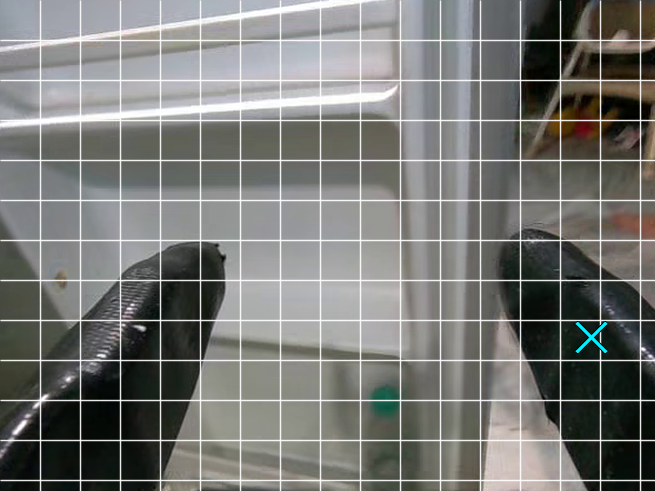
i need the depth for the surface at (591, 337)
69 millimetres.
